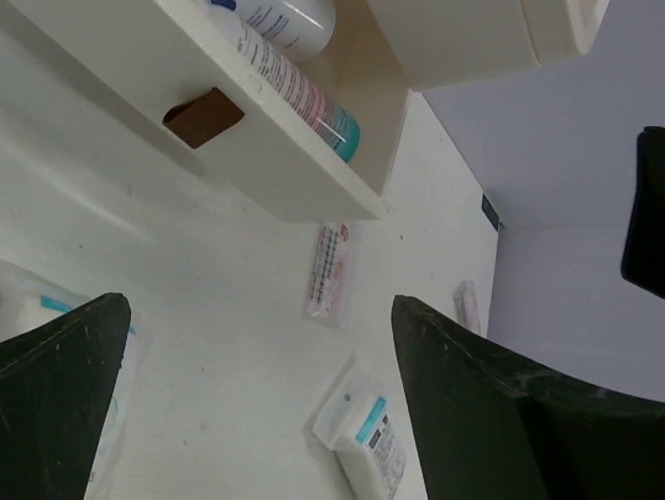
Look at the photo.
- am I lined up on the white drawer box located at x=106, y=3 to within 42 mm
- no
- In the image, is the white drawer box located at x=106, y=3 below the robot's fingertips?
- no
